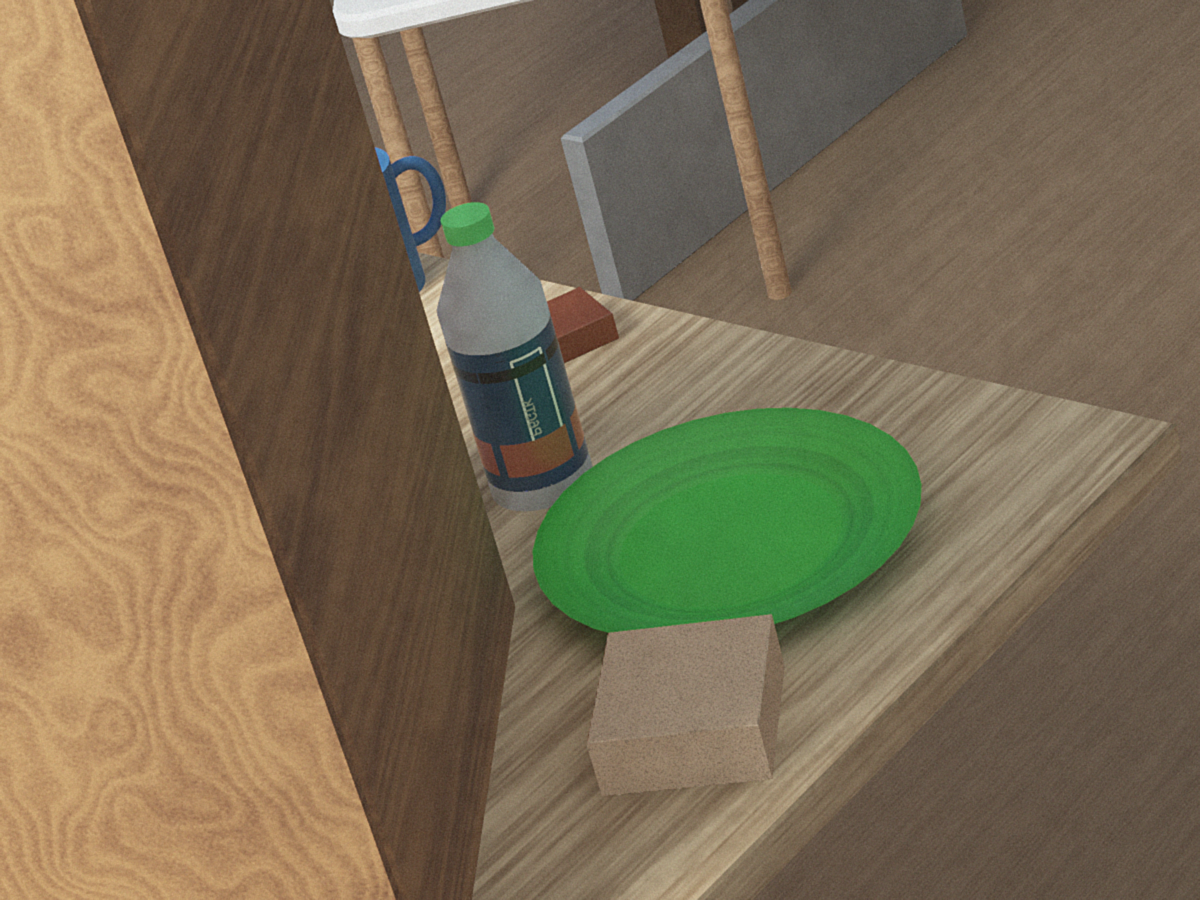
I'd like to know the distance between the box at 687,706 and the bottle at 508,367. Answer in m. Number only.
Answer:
0.30
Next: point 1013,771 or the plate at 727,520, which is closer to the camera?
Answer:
plate at 727,520
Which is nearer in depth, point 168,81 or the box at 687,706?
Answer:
point 168,81
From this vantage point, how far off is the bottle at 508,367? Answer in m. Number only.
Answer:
1.72
